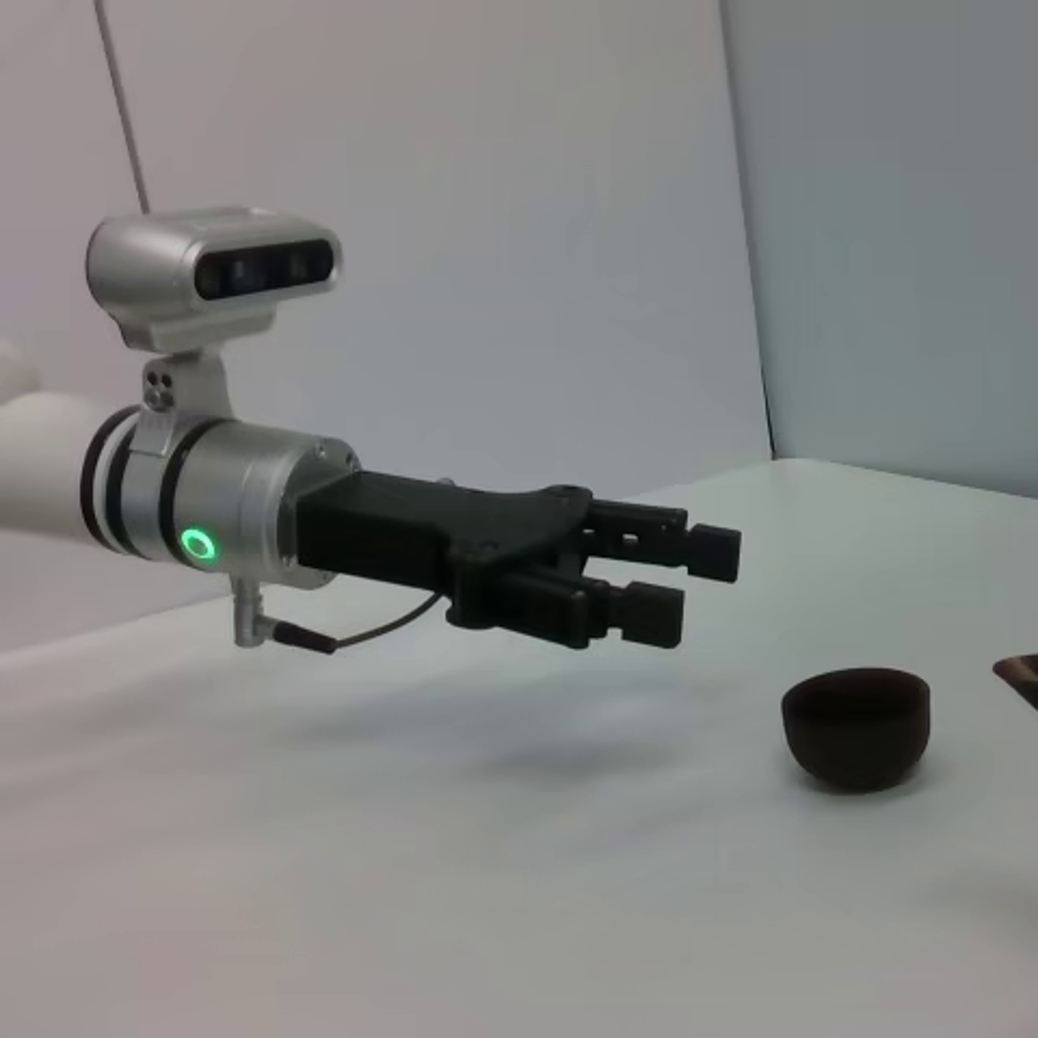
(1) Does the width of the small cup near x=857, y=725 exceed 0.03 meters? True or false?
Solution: True
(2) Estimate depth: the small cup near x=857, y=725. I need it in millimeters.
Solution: 431 millimeters
